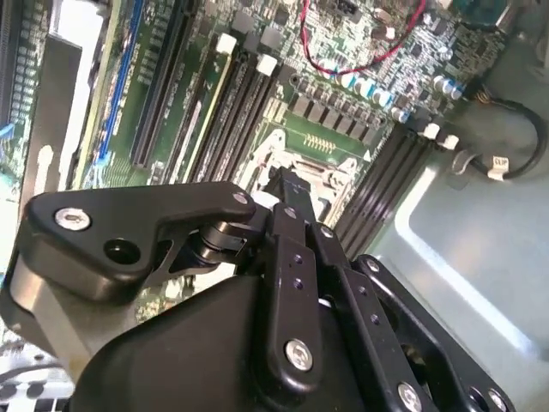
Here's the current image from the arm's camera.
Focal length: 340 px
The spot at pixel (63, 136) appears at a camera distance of 3.8 inches.
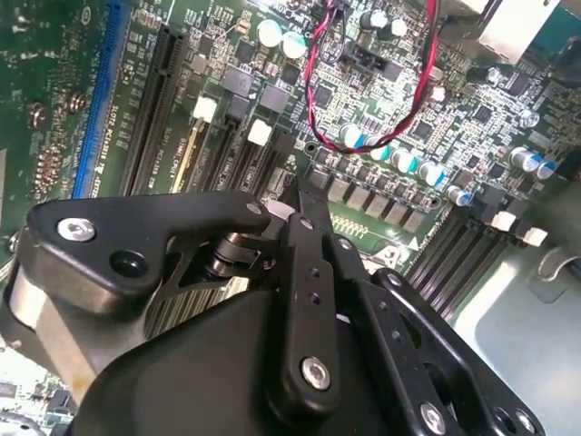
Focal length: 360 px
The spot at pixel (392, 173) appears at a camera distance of 6.3 inches.
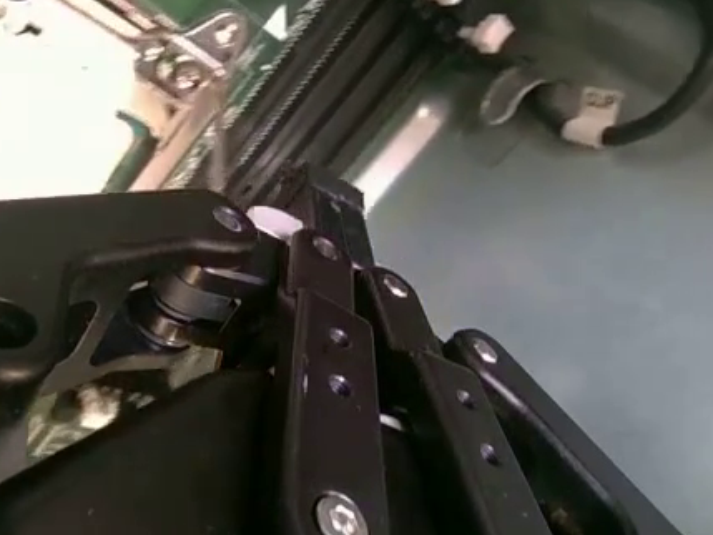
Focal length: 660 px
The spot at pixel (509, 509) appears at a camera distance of 3.1 inches.
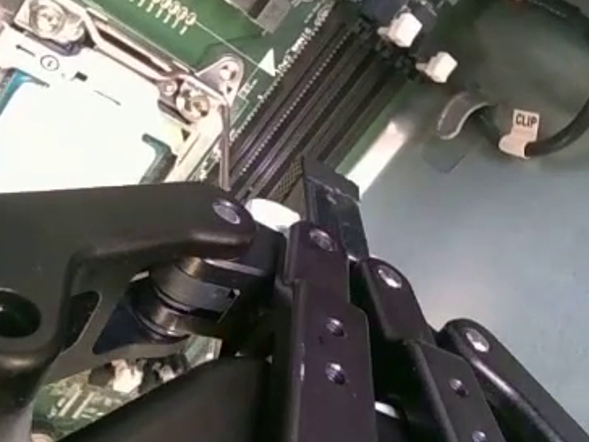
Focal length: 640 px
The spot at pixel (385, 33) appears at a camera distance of 7.2 inches.
